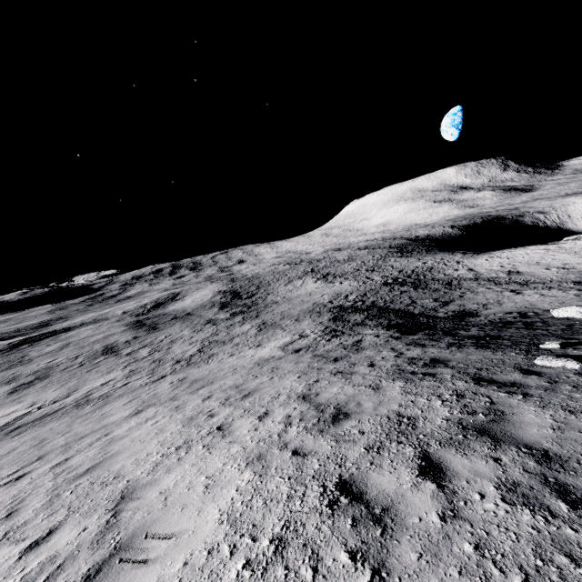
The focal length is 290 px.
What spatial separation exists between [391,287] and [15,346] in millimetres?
60513

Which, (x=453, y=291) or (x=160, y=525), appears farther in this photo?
(x=453, y=291)

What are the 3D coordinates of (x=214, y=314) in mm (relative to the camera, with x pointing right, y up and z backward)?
(-11767, -3551, -44562)

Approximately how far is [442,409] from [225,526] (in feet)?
12.5

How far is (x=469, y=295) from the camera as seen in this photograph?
28141 mm

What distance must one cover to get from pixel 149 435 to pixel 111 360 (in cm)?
2418

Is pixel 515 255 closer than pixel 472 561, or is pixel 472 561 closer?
pixel 472 561

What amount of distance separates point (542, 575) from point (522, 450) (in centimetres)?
172

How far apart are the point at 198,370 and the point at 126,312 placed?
57.5m

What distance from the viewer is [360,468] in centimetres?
385

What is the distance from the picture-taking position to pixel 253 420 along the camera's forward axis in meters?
6.76

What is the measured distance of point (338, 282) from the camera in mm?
50281

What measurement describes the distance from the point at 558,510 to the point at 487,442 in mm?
1217

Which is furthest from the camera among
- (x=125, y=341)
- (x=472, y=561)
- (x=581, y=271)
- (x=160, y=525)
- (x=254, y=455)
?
(x=125, y=341)

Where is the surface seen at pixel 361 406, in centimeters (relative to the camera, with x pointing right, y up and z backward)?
(146, -239, -604)

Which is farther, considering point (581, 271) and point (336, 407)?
point (581, 271)

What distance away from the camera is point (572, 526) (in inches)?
96.8

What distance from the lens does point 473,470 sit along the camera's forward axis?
11.1 ft

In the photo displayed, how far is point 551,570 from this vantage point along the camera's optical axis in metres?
2.16

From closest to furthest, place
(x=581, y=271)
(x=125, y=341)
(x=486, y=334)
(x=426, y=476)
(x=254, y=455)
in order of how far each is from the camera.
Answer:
(x=426, y=476) < (x=254, y=455) < (x=486, y=334) < (x=581, y=271) < (x=125, y=341)

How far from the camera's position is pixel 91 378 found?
22.7m

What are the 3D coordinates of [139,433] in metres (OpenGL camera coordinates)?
(-4.34, -4.08, -8.34)

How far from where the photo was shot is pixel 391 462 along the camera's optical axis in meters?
3.84
